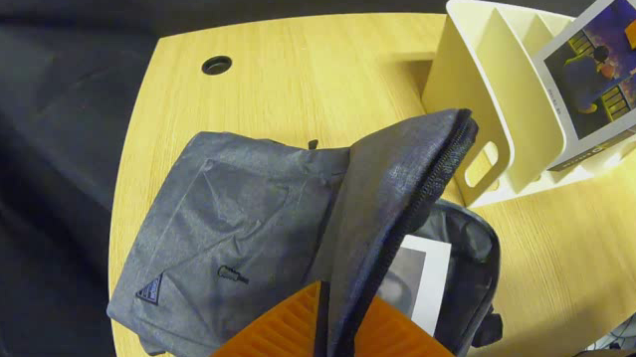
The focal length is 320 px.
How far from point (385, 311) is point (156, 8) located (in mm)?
682

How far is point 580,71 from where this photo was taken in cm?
26.8

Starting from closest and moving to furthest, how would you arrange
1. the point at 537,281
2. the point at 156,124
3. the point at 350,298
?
the point at 350,298 < the point at 537,281 < the point at 156,124

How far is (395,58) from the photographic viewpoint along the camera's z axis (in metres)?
0.55

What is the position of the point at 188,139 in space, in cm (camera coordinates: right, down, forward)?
(-19.6, -6.4, 44.9)

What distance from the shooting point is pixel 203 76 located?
521mm

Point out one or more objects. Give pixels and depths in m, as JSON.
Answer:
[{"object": "schoolbag", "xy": [292, 215], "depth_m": 0.345}]

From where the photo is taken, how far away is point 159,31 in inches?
21.66

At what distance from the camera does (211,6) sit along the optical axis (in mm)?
527

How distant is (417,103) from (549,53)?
0.774 ft

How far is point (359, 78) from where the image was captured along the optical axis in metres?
0.52

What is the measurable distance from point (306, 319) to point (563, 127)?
39.9 centimetres

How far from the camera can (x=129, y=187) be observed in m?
0.40

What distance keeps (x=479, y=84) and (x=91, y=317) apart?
0.80 metres

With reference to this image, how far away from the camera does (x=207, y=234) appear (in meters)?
0.33

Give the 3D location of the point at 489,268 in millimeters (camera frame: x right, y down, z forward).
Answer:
(189, 118, 305)

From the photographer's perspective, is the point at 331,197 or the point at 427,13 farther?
the point at 427,13

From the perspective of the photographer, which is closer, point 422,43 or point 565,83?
point 565,83
